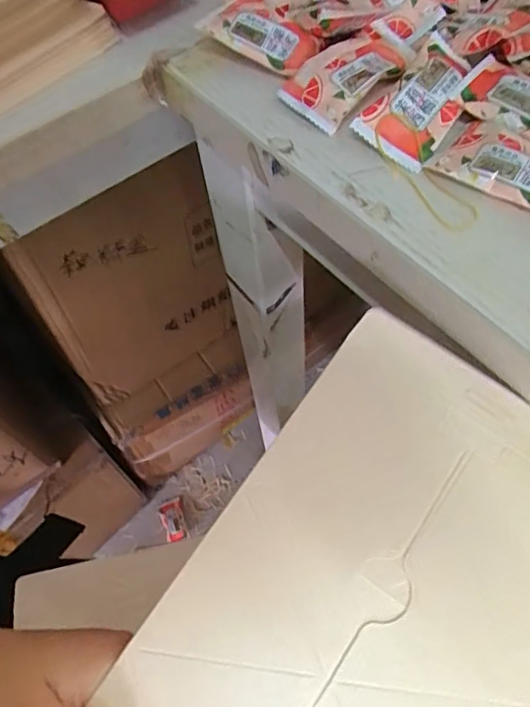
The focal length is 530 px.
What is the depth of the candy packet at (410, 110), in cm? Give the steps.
Opposite edges: (464, 60), (379, 152)
Physical size ≈ 6.1 cm
Size in the image = √((464 − 379)² + (152 − 60)²) = 125 px
Distance = focal length × physical size / size in the image = 530 × 6.1 / 125 = 25.9 cm
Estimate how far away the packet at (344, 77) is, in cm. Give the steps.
Opposite edges: (301, 116), (389, 40)
Physical size ≈ 6.0 cm
Size in the image = √((389 − 301)² + (116 − 40)²) = 116 px
Distance = focal length × physical size / size in the image = 530 × 6.0 / 116 = 27.4 cm
